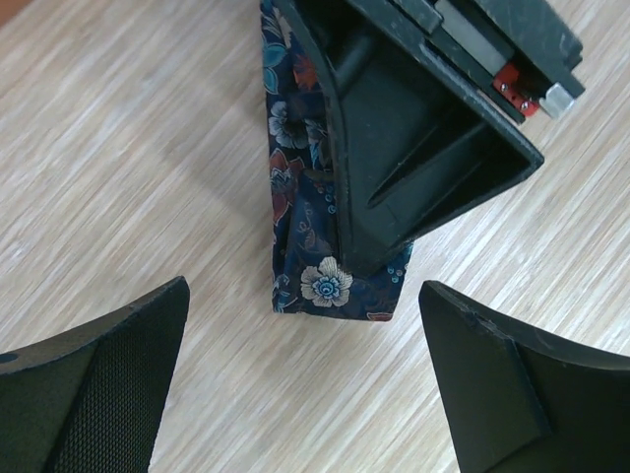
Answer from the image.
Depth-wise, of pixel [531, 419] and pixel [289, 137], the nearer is pixel [531, 419].
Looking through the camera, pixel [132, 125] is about 19.7 centimetres away.
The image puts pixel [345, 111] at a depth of 11.4 centimetres.
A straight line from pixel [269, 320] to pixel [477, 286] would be 11.4 centimetres long.
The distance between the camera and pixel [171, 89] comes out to 19.9 centimetres.
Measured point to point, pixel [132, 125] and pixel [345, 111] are 13.4 centimetres apart.
